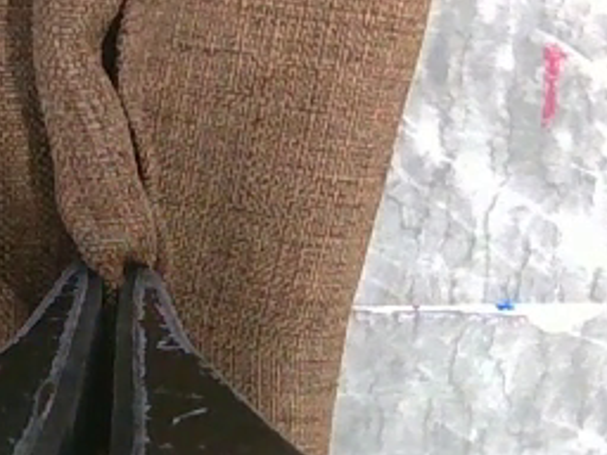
Which is farther from the spot the photo was taken from, pixel (318, 373) or pixel (482, 240)?
(A) pixel (318, 373)
(B) pixel (482, 240)
(B) pixel (482, 240)

please estimate depth for pixel (401, 162)
(A) 0.18 m
(B) 0.26 m
(C) 0.37 m
(A) 0.18 m

Which one is deeper in the image, pixel (465, 238) or pixel (221, 55)?
(A) pixel (221, 55)
(B) pixel (465, 238)
(B) pixel (465, 238)

Camera-to-pixel (494, 17) range?
(A) 0.36 m
(B) 0.09 m
(C) 0.18 m
(D) 0.72 m
(C) 0.18 m

Quick one: depth of pixel (288, 337)?
(A) 0.15 m
(B) 0.45 m
(C) 0.26 m
(A) 0.15 m

Could you tell me how far apart pixel (482, 240) and pixel (318, 373) really are?
(A) 0.01 m
(B) 0.02 m
(C) 0.03 m
(D) 0.05 m
(D) 0.05 m

Estimate the real-world distance between pixel (465, 238) and pixel (401, 162). A rough figure will do.
0.02 m

